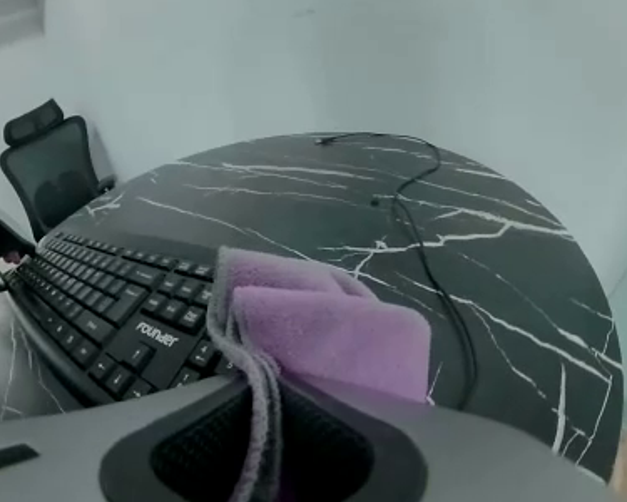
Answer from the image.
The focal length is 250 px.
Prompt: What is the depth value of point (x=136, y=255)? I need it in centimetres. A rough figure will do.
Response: 20 cm.

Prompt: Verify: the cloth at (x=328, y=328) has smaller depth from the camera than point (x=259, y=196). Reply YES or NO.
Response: YES.

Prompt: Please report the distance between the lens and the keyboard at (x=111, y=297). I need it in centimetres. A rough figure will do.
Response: 17 cm.

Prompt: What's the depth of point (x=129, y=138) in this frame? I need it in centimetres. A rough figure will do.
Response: 88 cm.

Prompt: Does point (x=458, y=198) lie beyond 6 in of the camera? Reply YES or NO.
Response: YES.

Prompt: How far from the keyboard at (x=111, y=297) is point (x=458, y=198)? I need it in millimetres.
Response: 377 mm.

